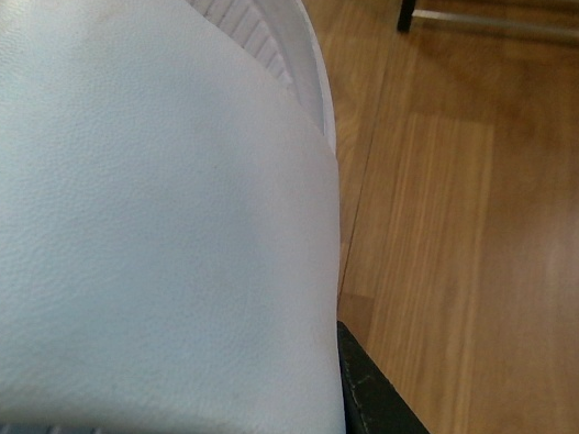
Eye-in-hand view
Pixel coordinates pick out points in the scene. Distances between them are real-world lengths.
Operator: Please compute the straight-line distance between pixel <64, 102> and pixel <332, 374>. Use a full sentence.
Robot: A string stretched from pixel <64, 102> to pixel <332, 374> would measure 58 millimeters.
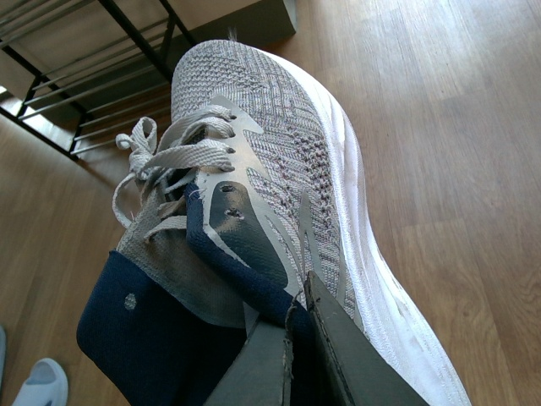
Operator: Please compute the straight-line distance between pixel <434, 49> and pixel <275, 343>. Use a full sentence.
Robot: A string stretched from pixel <434, 49> to pixel <275, 343> would measure 854 millimeters.
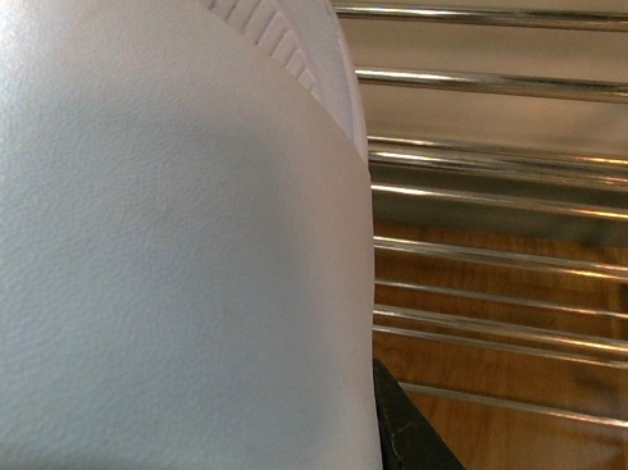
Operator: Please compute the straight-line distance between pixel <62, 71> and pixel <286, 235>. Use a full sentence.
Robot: A string stretched from pixel <62, 71> to pixel <286, 235> would measure 35 millimeters.
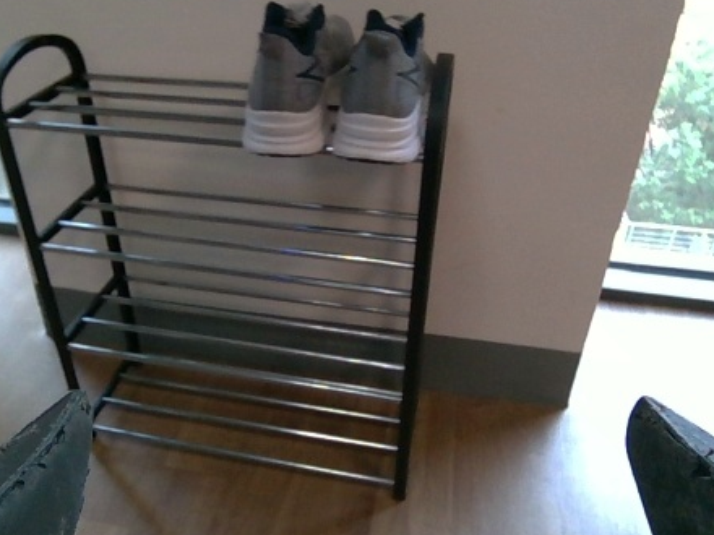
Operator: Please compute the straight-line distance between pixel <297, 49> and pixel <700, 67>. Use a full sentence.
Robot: A string stretched from pixel <297, 49> to pixel <700, 67> would measure 821 millimeters.
